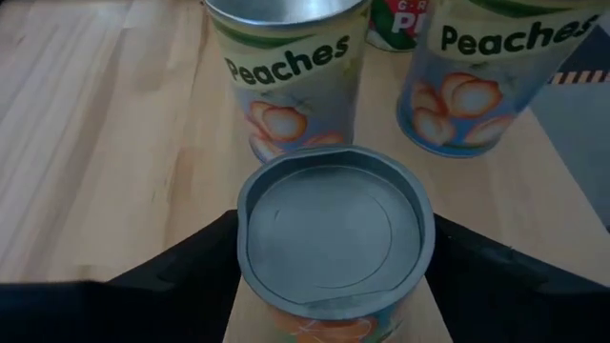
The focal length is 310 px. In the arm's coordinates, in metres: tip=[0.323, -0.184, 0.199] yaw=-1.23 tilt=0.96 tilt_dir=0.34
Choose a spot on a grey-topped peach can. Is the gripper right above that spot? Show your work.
Grey-topped peach can: pixel (334, 239)
Going straight down, the gripper lands at: (335, 228)
Offset right in the image ~ -0.002 m
Offset up in the image ~ -0.008 m
Image right, in the arm's axes = (cos(yaw), sin(yaw)) = (cos(-1.23), sin(-1.23)) = (0.334, -0.942)
Image up, in the arm's axes = (-sin(yaw), cos(yaw)) = (0.942, 0.334)
Move = offset right * image right + offset up * image up = -0.002 * (0.334, -0.942) + (-0.008) * (0.942, 0.334) = (-0.008, -0.001) m
Goal = tip + move = (0.323, -0.184) + (-0.008, -0.001) = (0.315, -0.185) m
Distance to move = sqrt((-0.008)**2 + (-0.001)**2) = 0.008 m
Lined up (within 0.02 m)? 0.008 < 0.02, so yes
